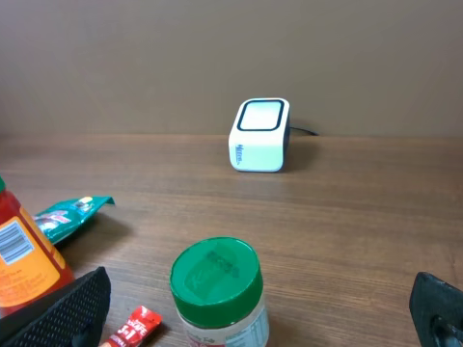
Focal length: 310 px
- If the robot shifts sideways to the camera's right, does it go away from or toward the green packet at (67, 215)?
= away from
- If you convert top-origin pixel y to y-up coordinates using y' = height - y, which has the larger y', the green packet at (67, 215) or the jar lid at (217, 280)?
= the green packet
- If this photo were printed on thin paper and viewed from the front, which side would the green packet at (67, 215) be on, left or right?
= left
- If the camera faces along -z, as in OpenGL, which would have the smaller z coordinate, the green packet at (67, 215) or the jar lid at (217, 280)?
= the green packet
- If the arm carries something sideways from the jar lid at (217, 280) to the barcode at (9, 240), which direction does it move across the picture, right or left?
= left
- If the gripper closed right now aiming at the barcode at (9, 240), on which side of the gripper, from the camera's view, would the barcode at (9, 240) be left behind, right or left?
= left
